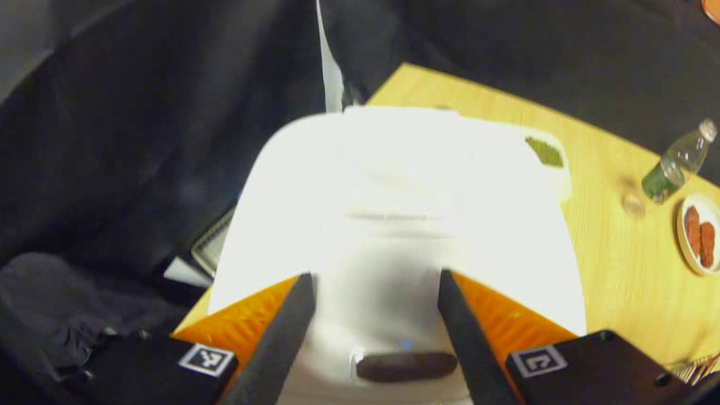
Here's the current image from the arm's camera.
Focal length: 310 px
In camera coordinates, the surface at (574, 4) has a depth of thirteen inches.
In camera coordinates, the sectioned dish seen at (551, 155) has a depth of seventeen inches.
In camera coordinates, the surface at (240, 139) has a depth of twenty-nine inches.
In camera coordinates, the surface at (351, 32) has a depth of twenty-eight inches.
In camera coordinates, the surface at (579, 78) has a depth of eighteen inches.
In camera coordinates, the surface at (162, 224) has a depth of twenty-five inches.
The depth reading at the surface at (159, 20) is fourteen inches.
